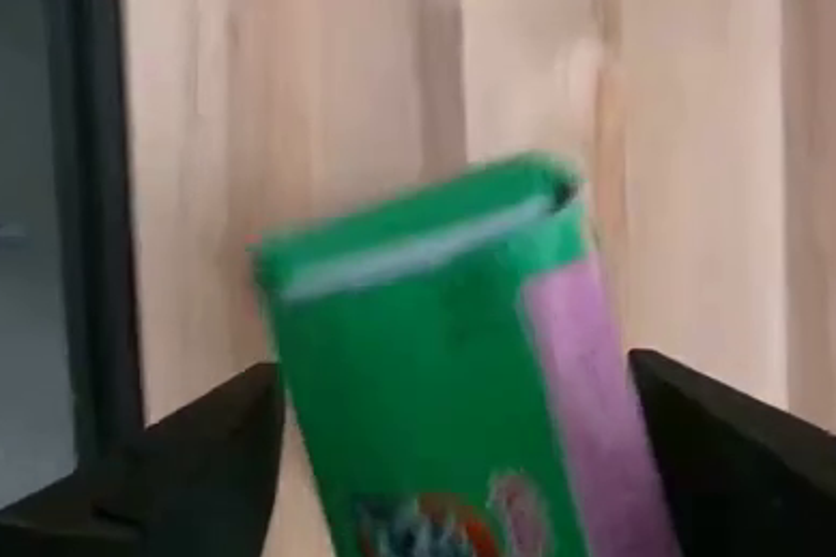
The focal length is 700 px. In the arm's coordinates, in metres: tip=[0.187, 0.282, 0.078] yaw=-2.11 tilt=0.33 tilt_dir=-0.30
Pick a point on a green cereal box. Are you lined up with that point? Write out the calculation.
Green cereal box: pixel (460, 409)
Going straight down, the gripper lands at: (464, 378)
Error right in the image ≈ 0.000 m
Error up in the image ≈ 0.004 m
Image right, in the arm's axes = (cos(yaw), sin(yaw)) = (cos(-2.11), sin(-2.11)) = (-0.513, -0.858)
Image up, in the arm's axes = (-sin(yaw), cos(yaw)) = (0.858, -0.513)
Move = error right × image right + error up × image up = 0.000 × (-0.513, -0.858) + 0.004 × (0.858, -0.513) = (0.003, -0.002) m
Target = tip + move = (0.187, 0.282) + (0.003, -0.002) = (0.190, 0.280) m
Length of the move = √(0.003² + (-0.002)²) = 0.004 m
Lined up (within 0.02 m)? 0.004 < 0.02, so yes
